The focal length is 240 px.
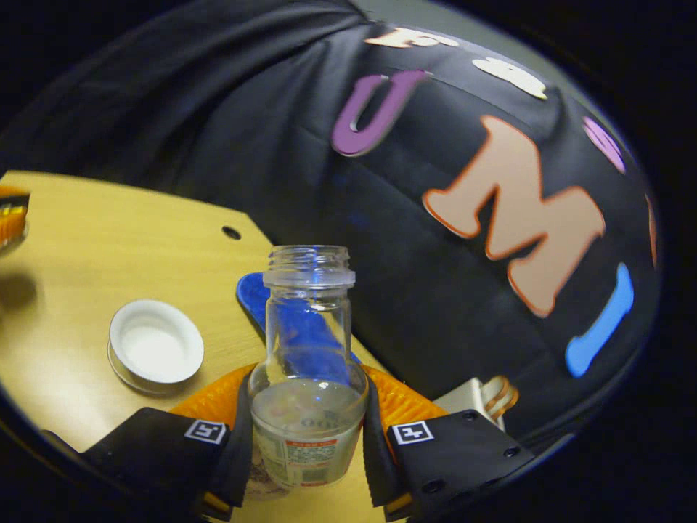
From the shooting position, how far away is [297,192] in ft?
1.929

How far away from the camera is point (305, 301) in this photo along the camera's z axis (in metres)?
0.096

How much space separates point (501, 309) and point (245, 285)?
0.509 m

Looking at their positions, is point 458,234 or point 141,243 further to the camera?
point 458,234

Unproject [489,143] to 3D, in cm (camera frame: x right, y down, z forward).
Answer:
(32.1, -28.7, 37.6)

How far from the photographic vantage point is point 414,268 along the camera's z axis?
0.483 metres

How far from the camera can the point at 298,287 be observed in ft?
0.312

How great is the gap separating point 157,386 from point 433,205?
0.555 meters

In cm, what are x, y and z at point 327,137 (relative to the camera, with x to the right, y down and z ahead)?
(-4.3, -37.9, 54.3)

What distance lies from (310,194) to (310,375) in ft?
1.836

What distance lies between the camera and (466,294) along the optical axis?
1.422ft

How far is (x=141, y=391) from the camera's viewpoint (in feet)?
0.414

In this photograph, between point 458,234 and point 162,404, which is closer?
point 162,404

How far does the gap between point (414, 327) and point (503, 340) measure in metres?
0.211

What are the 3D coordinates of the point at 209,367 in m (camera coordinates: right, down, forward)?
(-0.170, 0.154, 0.225)

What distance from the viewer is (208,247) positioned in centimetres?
44.0

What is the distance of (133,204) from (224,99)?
0.473m

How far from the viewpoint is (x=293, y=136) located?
1.896 ft

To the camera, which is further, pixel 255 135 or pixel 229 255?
pixel 255 135

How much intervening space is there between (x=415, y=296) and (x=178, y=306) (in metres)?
0.447

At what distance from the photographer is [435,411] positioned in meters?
0.080

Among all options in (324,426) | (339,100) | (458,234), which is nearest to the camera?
(324,426)

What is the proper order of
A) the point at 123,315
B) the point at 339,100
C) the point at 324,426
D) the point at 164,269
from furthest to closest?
the point at 339,100, the point at 164,269, the point at 123,315, the point at 324,426
